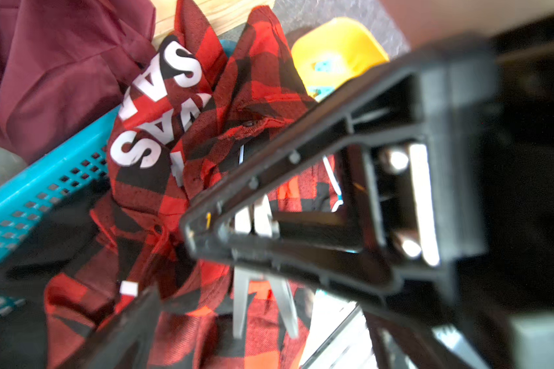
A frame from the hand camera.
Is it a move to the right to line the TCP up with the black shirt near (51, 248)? no
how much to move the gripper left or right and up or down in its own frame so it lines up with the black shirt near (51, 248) 16.5 cm left, then 4.2 cm down
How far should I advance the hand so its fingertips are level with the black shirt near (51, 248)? 6.7 cm
